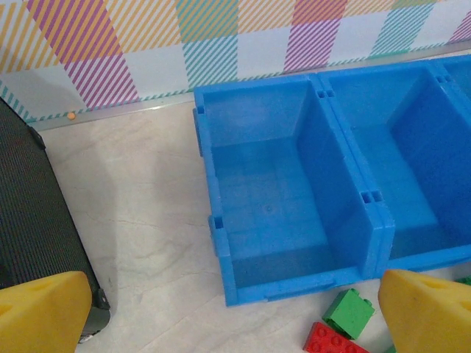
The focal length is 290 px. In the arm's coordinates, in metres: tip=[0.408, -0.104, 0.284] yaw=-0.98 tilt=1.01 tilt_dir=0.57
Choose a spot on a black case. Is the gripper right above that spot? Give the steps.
Black case: at (33, 220)
Going straight down, the gripper lands at: (228, 334)
Gap right in the image ≈ -0.174 m
Gap up in the image ≈ 0.084 m
Image right, in the arm's axes = (cos(yaw), sin(yaw)) = (cos(-0.98), sin(-0.98)) = (0.557, -0.830)
Image up, in the arm's axes = (-sin(yaw), cos(yaw)) = (0.830, 0.557)
Move = gap right × image right + gap up × image up = -0.174 × (0.557, -0.830) + 0.084 × (0.830, 0.557) = (-0.027, 0.191) m
Goal = tip + move = (0.408, -0.104) + (-0.027, 0.191) = (0.381, 0.087) m
Distance to move = √((-0.027)² + 0.191²) = 0.193 m
Lined up (within 0.02 m)? 0.193 ≥ 0.02, so no
